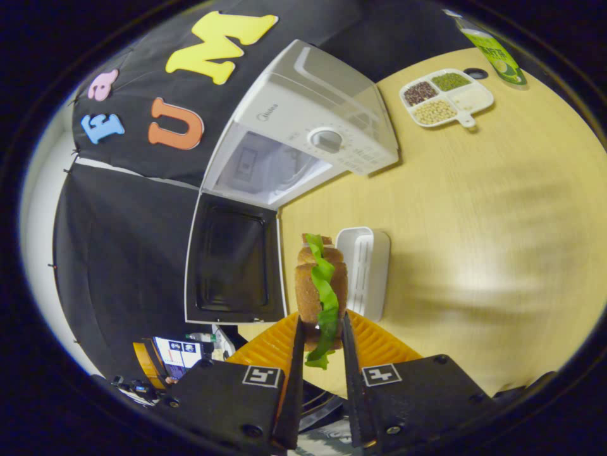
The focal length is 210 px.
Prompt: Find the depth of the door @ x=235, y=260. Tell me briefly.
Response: Around 18.7 inches.

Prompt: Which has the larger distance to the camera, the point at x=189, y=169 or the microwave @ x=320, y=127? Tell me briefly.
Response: Probably the point at x=189, y=169.

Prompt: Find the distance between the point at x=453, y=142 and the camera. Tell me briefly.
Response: 8.0 inches from the camera.

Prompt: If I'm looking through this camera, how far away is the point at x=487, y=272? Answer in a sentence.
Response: It's 5.9 inches away.

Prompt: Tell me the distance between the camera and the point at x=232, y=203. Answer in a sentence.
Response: That's 21.2 inches.

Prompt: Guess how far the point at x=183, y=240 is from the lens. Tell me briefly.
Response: Around 42.2 inches.

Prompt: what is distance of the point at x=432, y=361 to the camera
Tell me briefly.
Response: About 2.1 inches.

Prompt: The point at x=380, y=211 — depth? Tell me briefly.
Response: 12.0 inches or so.

